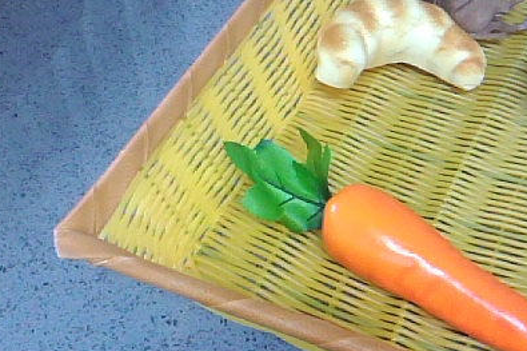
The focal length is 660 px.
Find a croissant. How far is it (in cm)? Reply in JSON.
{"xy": [387, 27], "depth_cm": 39.4}
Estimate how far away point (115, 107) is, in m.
0.426
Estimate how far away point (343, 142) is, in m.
0.391
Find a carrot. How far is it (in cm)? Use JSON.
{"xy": [375, 236], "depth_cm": 30.9}
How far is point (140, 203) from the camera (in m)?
0.299
